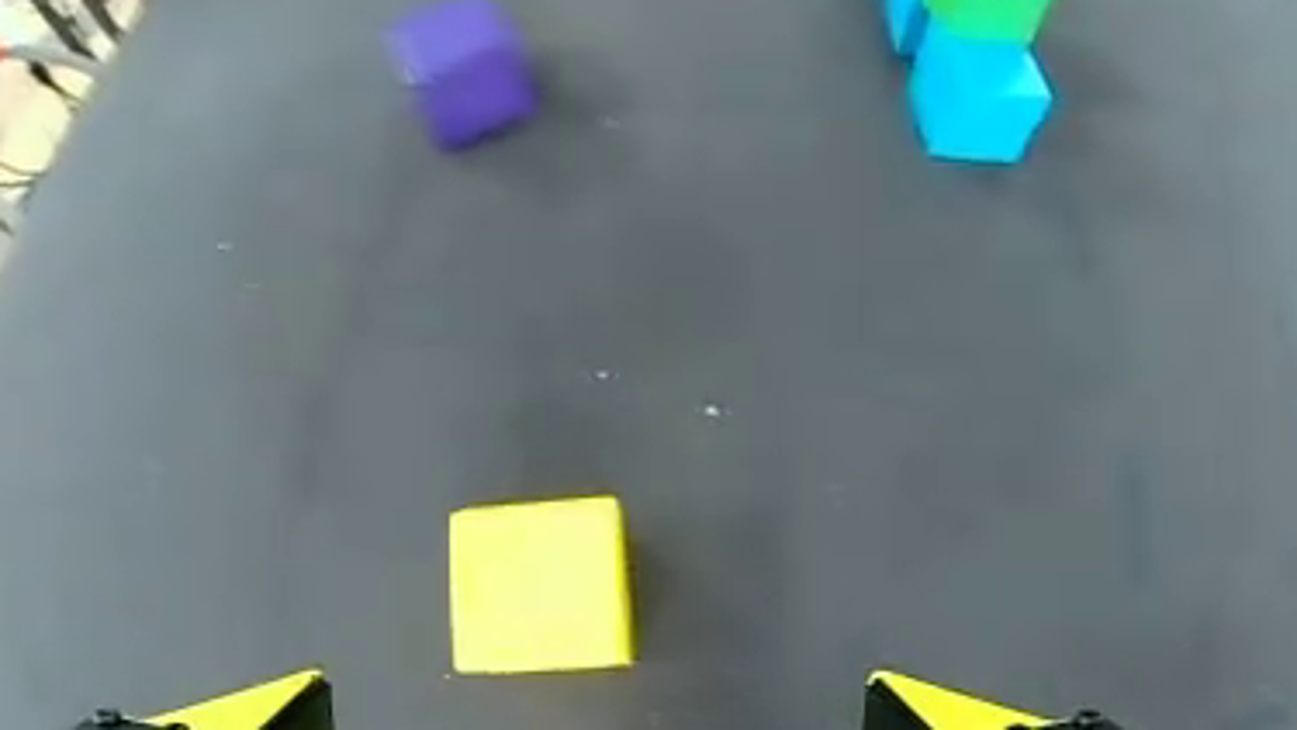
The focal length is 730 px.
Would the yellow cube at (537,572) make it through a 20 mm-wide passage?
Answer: No.
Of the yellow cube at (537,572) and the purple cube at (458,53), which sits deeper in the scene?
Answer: The purple cube lies farther out.
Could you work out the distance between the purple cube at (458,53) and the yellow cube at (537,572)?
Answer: Just about 137 mm.
